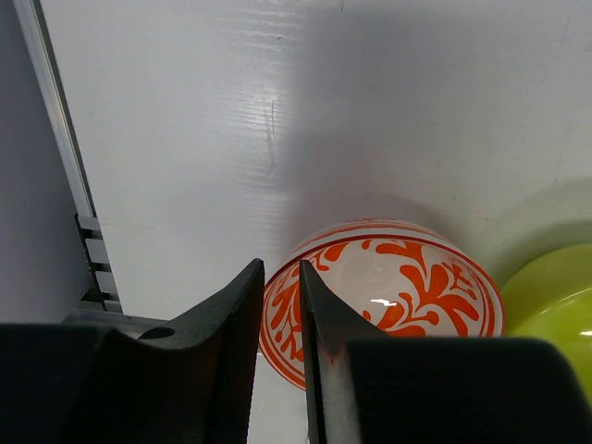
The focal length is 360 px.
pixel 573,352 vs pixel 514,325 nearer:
pixel 514,325
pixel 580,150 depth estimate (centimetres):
17.3
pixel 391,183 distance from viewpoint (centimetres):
19.2
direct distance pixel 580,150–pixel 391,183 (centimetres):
9.0
